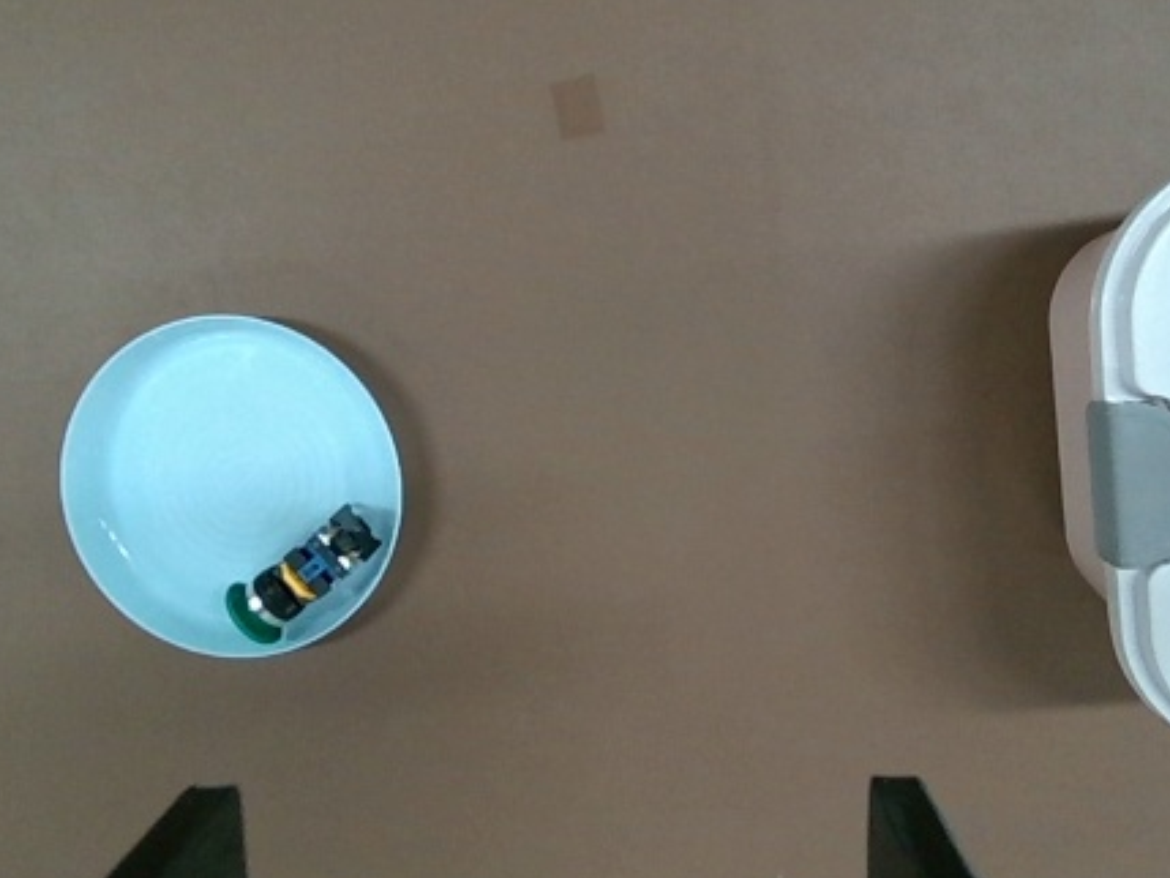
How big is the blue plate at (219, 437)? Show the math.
Real size ~ 18.5 cm
Edge pixels: (61, 486), (402, 486)
Apparent size = 402 - 61 = 341 px
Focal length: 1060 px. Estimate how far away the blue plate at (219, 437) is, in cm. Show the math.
Depth = focal length * real size / apparent size = 1060 * 18.5 / 341 = 57.5 cm
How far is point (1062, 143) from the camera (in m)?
0.531
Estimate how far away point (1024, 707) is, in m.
0.566
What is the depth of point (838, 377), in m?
0.551
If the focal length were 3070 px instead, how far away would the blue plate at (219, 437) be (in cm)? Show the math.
Depth = focal length * real size / apparent size = 3070 * 18.5 / 341 = 166.6 cm
